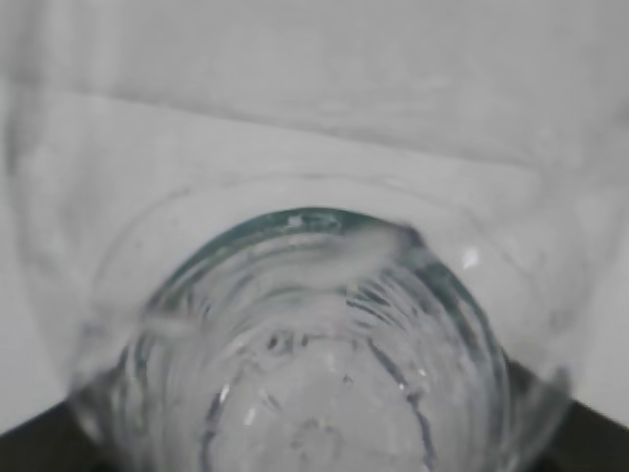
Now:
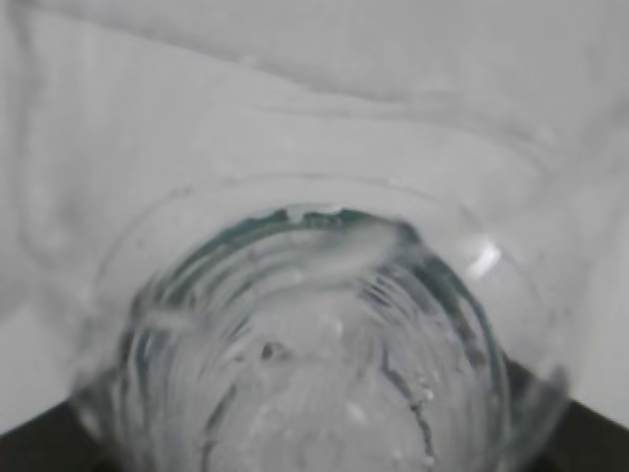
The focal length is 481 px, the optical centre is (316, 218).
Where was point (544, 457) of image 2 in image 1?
on the gripper
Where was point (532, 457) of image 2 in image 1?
on the gripper
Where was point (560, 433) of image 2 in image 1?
on the gripper
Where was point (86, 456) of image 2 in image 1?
on the gripper
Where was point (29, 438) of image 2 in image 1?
on the gripper
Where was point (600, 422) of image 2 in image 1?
on the gripper
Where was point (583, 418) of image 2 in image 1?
on the gripper
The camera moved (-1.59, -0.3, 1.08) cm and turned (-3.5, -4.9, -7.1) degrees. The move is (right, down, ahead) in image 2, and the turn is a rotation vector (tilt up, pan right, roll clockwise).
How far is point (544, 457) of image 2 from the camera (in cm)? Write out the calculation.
In image 1: it moves with the camera, so can't triangulate
Depth by eye ≈ 6.3 cm
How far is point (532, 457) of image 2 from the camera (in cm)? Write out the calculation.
In image 1: it moves with the camera, so can't triangulate
Depth by eye ≈ 6.6 cm
